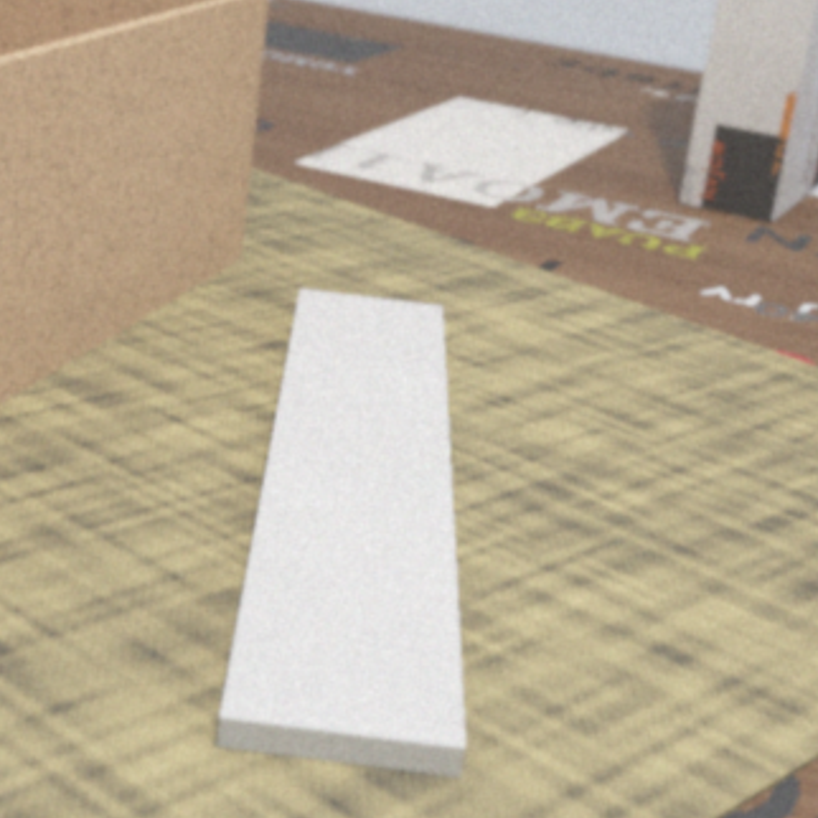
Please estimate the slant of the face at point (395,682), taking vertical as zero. 90 deg.
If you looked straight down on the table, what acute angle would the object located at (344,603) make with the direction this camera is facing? 3 deg.
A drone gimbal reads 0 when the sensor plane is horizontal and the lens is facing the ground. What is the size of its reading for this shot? 69 deg.
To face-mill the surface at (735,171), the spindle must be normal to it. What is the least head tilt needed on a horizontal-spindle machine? 0 deg.
